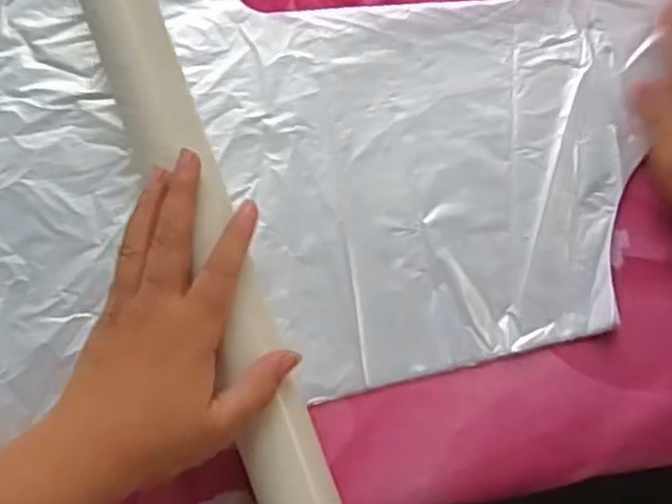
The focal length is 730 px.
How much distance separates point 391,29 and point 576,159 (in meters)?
0.128

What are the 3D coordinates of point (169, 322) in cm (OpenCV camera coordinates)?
(-7.7, 3.3, 33.6)

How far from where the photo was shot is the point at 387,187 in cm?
41.1

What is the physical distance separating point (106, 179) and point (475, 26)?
22.7 cm

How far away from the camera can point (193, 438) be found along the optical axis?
32.5 centimetres

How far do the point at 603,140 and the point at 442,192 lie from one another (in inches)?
3.74

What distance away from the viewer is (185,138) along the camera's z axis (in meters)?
0.377

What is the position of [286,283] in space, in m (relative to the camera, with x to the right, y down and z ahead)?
(-0.028, 0.017, 0.405)

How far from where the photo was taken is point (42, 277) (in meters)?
0.394

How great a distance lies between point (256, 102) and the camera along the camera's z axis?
0.410 meters

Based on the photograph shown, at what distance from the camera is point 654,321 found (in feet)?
1.349

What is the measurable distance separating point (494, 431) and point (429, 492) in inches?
1.90

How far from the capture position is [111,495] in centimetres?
30.8

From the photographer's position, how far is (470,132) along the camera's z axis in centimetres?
41.6

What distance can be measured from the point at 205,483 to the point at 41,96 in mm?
233

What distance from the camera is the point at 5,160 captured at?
39.9cm

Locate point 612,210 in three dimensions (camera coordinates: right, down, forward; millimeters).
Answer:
(153, -23, 413)

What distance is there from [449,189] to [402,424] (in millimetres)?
133
